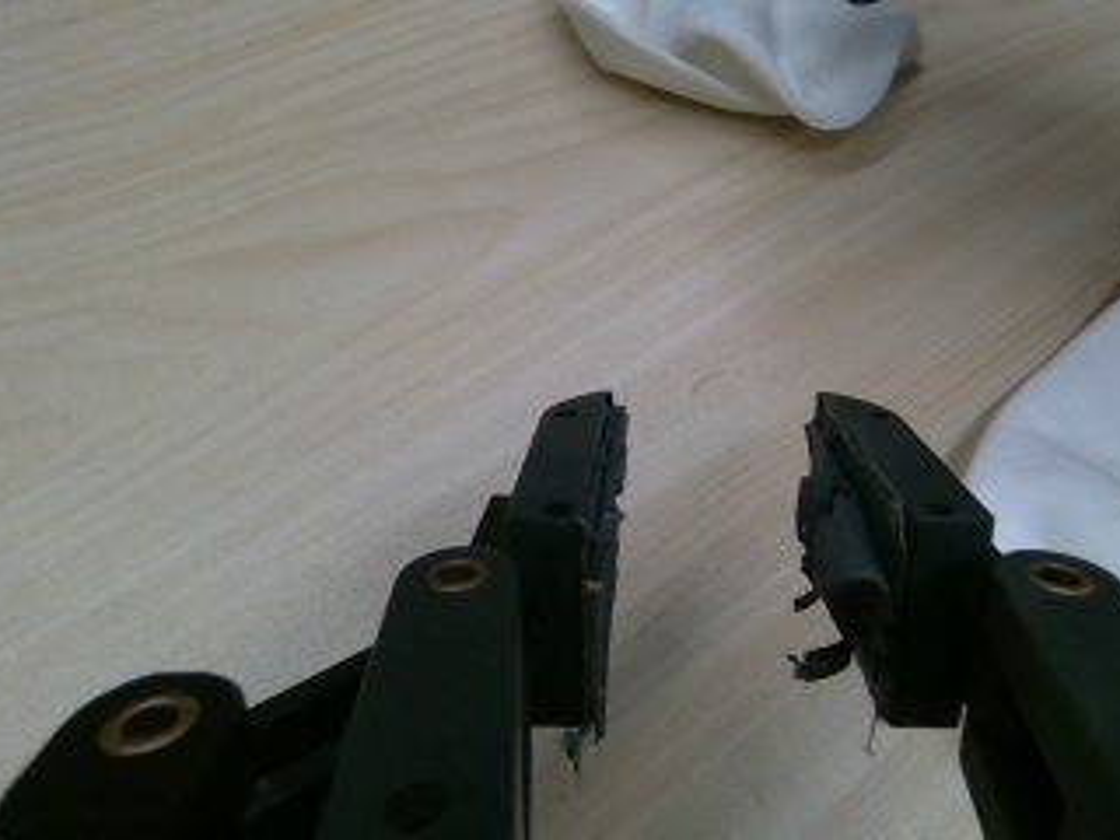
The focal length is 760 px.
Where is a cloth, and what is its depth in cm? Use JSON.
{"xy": [803, 61], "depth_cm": 19.9}
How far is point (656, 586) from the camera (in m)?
0.132
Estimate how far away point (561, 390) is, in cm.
15.0
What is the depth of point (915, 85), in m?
0.224
